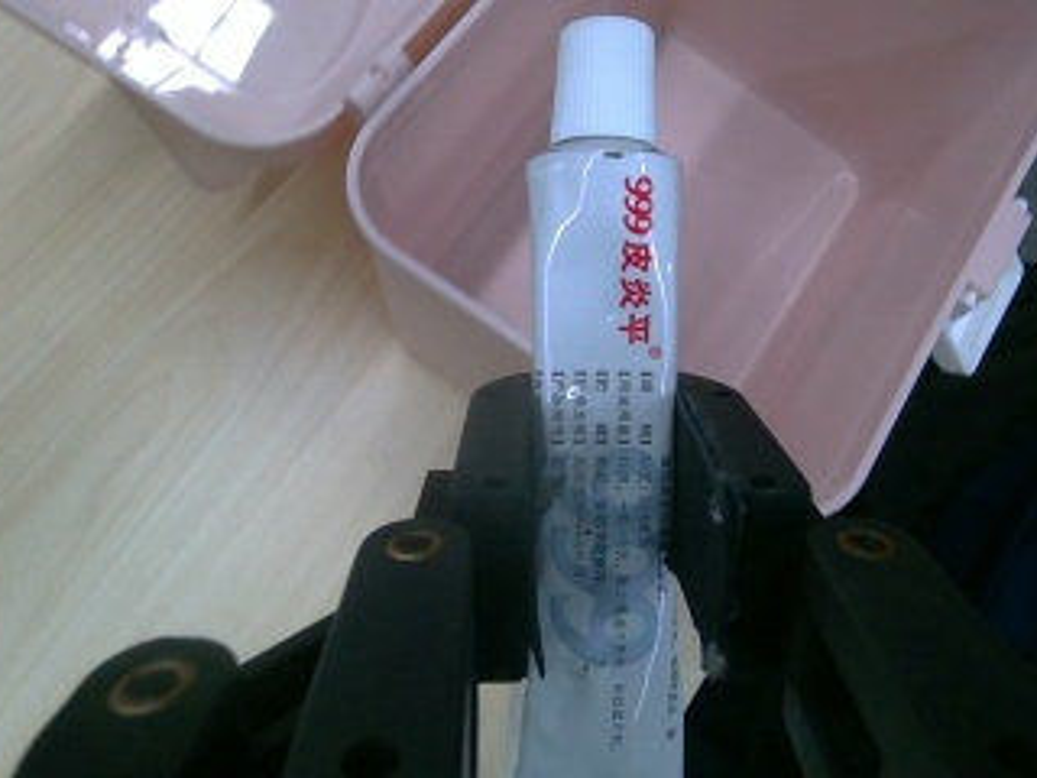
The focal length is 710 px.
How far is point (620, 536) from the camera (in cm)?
9.7
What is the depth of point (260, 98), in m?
0.188
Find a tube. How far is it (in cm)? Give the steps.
Position in the image: (610, 306)
Opposite edges: (539, 397), (672, 397)
Apparent size = 672 − 539 = 133 px
Physical size ≈ 1.9 cm
Distance = focal length × physical size / apparent size = 710 × 1.9 / 133 = 10.1 cm
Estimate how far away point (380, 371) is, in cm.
29.6
